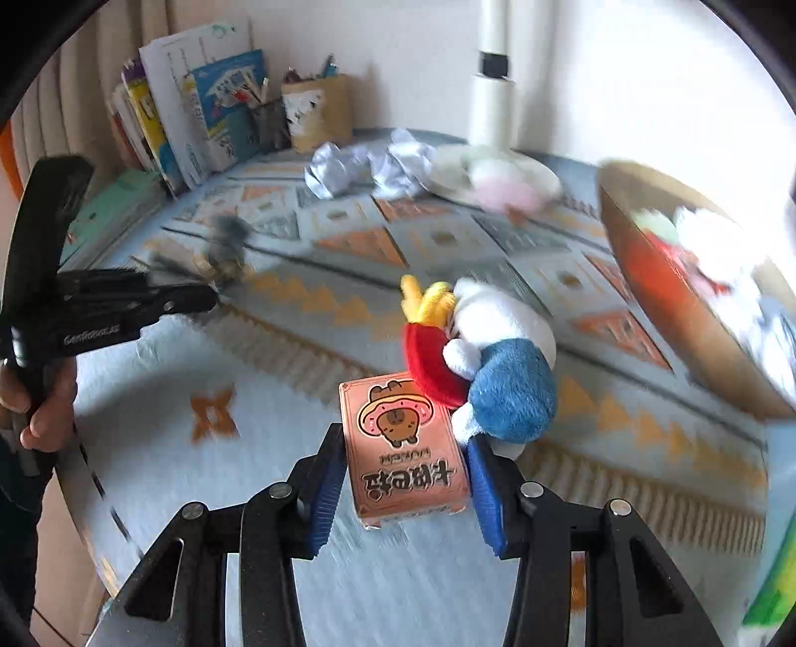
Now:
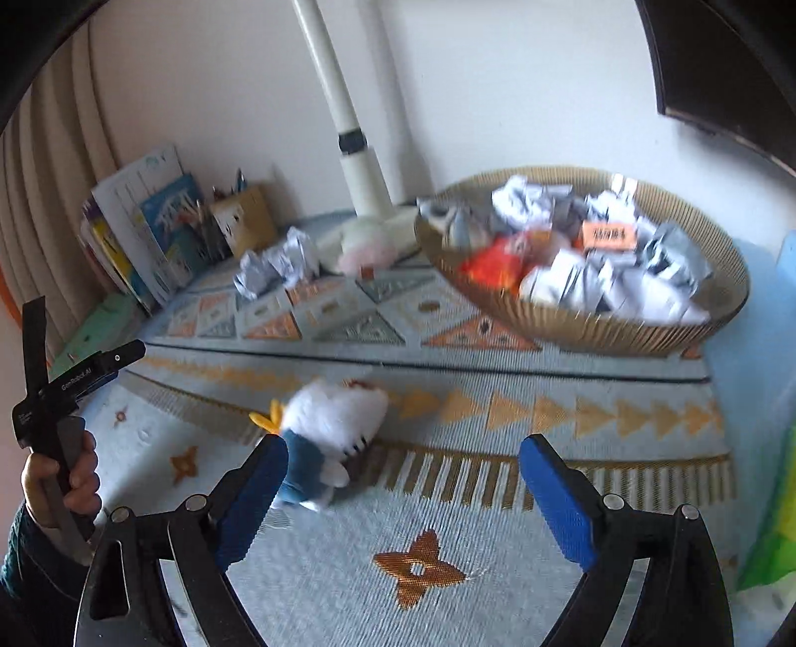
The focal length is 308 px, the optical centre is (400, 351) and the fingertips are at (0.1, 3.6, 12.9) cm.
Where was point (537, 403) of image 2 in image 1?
[672, 428]
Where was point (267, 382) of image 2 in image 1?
[356, 315]
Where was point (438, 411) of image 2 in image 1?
[592, 411]
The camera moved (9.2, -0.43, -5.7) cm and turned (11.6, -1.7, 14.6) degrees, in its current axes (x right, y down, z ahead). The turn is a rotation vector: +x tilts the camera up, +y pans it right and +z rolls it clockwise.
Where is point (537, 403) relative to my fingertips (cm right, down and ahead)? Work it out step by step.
Match in image 1: (672, 428)
Lens distortion: too large to triangulate
Depth ≈ 17.0 cm
Right of the camera ≈ 8.2 cm
Down from the camera ≈ 3.1 cm
Offset = (right, down, depth) − fingertips = (8.2, 3.1, 17.0) − (0.1, 3.6, 12.9) = (8.1, -0.5, 4.1) cm
Would the fingertips close on that exact spot? no
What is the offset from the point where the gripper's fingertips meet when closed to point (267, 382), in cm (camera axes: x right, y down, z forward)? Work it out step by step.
Match in image 1: (356, 315)
Lens distortion: too large to triangulate
Depth ≈ 24.2 cm
Right of the camera ≈ -11.2 cm
Down from the camera ≈ 2.6 cm
Offset = (right, down, depth) − fingertips = (-11.2, 2.6, 24.2) − (0.1, 3.6, 12.9) = (-11.3, -1.0, 11.3) cm
Would the fingertips close on that exact spot? no
